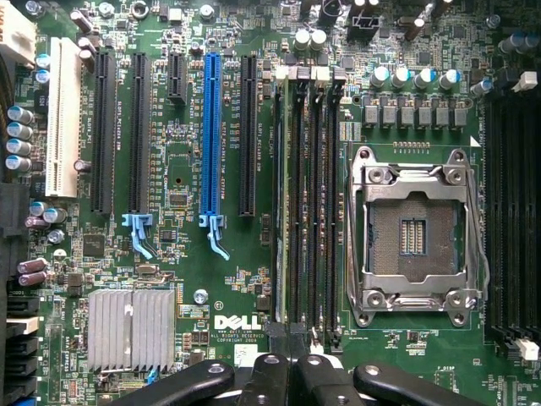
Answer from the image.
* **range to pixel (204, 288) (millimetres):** 191
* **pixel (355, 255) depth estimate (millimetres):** 190
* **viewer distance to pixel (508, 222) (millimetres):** 192
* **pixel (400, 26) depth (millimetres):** 199
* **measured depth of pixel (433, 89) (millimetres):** 198
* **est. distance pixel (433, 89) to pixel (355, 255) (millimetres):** 110
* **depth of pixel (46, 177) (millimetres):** 176
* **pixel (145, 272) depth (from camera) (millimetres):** 190
